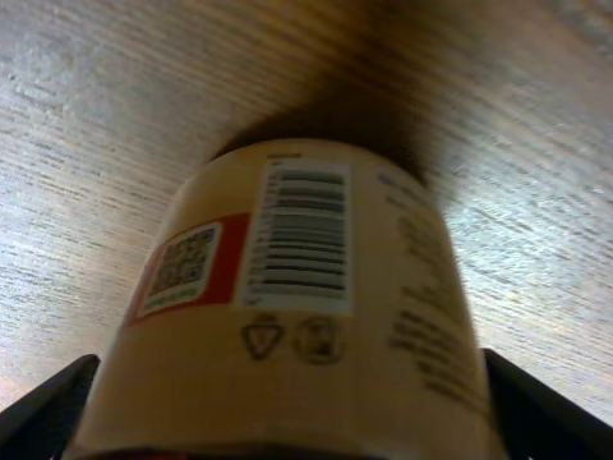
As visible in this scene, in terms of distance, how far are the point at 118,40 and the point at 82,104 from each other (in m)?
0.017

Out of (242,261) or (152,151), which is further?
(152,151)

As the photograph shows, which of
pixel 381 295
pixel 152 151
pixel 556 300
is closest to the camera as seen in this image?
pixel 381 295

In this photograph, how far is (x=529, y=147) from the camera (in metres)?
0.082

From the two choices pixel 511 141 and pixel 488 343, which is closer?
pixel 511 141

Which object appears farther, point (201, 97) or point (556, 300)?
point (556, 300)

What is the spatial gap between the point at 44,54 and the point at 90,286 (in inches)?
2.95

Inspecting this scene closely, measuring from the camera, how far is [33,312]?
0.469ft

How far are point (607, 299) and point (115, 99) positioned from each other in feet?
0.436

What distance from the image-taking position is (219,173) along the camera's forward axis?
0.274 feet

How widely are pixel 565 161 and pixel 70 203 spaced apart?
0.113 meters

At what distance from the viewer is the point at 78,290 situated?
5.16 inches

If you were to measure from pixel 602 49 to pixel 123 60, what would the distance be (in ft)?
0.272

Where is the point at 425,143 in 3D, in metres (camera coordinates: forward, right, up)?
(0.083, 0.024, 0.017)

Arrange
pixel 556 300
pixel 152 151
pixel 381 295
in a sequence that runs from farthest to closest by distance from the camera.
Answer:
pixel 556 300
pixel 152 151
pixel 381 295

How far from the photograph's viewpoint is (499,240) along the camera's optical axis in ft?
0.329

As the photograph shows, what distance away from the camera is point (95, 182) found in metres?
0.098

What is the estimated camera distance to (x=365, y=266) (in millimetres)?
67

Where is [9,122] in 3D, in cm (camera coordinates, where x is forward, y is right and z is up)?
(8.8, -6.3, 2.3)

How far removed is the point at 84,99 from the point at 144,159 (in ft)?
0.054

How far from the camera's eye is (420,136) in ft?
0.269

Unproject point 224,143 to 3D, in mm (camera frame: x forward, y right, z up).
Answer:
(87, -17, 18)

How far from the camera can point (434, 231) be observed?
0.082 metres
